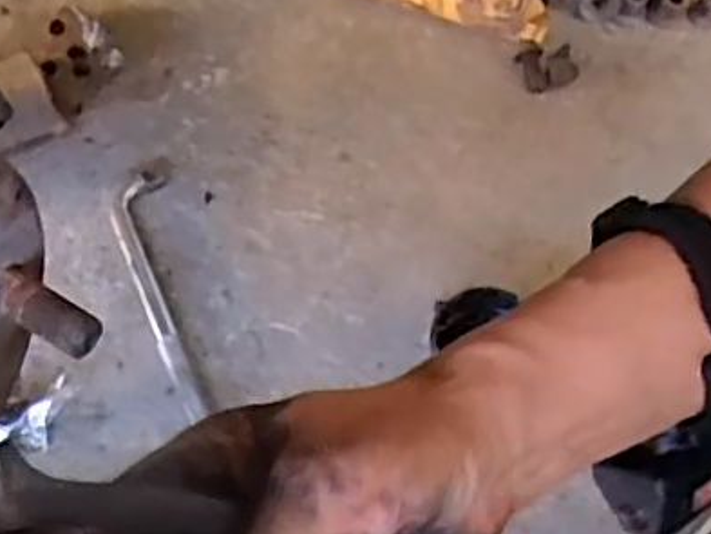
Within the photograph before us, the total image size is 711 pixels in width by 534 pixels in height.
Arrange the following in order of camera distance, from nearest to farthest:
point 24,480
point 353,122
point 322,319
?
point 24,480 < point 322,319 < point 353,122

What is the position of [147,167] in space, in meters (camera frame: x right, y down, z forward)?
(-0.148, -0.071, 0.706)

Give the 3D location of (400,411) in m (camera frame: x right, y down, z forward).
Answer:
(0.012, 0.041, 0.292)

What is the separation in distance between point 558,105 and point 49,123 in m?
0.379

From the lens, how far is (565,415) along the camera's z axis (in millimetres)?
325

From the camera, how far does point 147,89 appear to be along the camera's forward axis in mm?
748

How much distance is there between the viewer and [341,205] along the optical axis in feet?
2.372

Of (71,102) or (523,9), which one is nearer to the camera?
(71,102)

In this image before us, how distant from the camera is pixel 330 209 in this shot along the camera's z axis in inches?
28.35

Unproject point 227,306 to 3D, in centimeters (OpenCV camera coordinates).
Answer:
(-8.5, 2.6, 66.4)

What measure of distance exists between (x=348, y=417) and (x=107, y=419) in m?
0.362

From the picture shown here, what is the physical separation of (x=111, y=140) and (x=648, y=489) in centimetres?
46.9

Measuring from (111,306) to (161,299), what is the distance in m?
0.037

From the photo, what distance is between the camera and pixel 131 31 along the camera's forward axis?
761 mm

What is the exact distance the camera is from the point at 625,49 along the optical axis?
32.78 inches

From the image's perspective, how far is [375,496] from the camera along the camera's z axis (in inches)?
10.72

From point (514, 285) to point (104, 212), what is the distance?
28.2 centimetres

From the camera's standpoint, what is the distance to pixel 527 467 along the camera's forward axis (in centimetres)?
32.2

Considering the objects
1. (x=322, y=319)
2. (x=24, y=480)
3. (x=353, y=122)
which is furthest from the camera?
(x=353, y=122)

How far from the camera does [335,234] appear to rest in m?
0.708

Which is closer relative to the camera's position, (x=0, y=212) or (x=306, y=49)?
(x=0, y=212)

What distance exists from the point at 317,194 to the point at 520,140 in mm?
160
